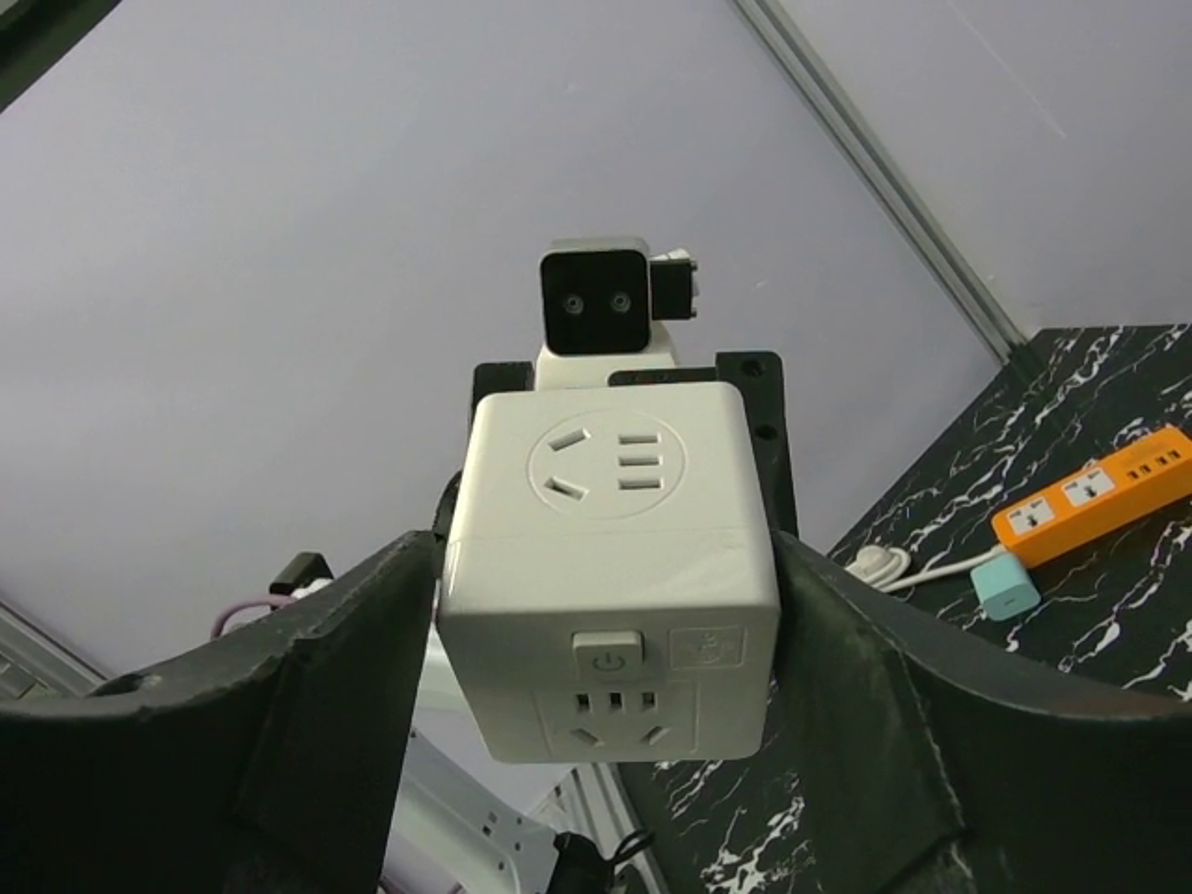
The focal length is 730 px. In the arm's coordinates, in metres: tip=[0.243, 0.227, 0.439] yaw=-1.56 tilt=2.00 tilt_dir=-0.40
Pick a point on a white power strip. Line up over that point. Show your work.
White power strip: at (609, 600)
Going straight down, the gripper lands at: (594, 549)
Error right in the image ≈ 0.005 m
Error up in the image ≈ -0.030 m
Image right, in the arm's axes = (cos(yaw), sin(yaw)) = (cos(-1.56), sin(-1.56)) = (0.011, -1.000)
Image up, in the arm's axes = (-sin(yaw), cos(yaw)) = (1.000, 0.011)
Move = error right · image right + error up · image up = 0.005 · (0.011, -1.000) + (-0.030) · (1.000, 0.011) = (-0.030, -0.005) m
Goal = tip + move = (0.243, 0.227) + (-0.030, -0.005) = (0.213, 0.222) m
Distance to move = √((-0.030)² + (-0.005)²) = 0.030 m
Already lined up (within 0.02 m)? 0.030 ≥ 0.02, so no
